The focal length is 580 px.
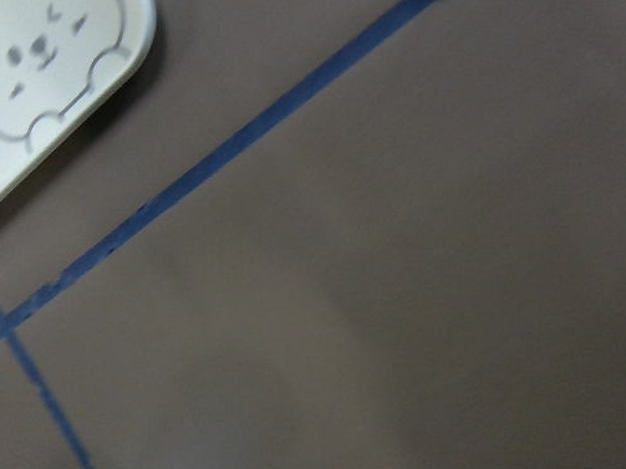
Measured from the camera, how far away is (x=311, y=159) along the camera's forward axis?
29.2 cm

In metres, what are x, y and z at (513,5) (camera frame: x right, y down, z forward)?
(0.088, -0.100, 0.257)

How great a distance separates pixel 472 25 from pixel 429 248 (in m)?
0.103

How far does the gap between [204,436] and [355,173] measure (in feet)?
0.575

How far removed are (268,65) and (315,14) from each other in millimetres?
33

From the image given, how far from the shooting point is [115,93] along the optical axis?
0.318 m

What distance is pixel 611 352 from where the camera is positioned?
263 mm

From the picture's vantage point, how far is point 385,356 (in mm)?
294

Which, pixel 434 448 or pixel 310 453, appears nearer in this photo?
pixel 434 448

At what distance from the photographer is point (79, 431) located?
35.6cm

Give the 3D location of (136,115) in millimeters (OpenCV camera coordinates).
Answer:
(-97, -65, 316)

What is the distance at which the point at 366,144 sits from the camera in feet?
0.929

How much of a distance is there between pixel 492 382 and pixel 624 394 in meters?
0.058

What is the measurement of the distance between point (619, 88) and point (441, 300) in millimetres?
121

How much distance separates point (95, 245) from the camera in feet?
1.098

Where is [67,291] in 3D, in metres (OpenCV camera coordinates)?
(-0.148, 0.035, 0.344)

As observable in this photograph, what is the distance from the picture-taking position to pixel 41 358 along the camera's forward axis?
1.171ft

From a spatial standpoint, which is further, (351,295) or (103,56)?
(103,56)

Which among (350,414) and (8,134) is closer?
(350,414)

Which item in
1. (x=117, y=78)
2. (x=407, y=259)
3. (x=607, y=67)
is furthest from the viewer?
(x=117, y=78)

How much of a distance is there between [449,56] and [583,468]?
204 mm

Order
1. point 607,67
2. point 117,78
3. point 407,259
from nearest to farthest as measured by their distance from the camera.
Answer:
point 607,67
point 407,259
point 117,78

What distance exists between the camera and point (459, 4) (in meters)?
0.263
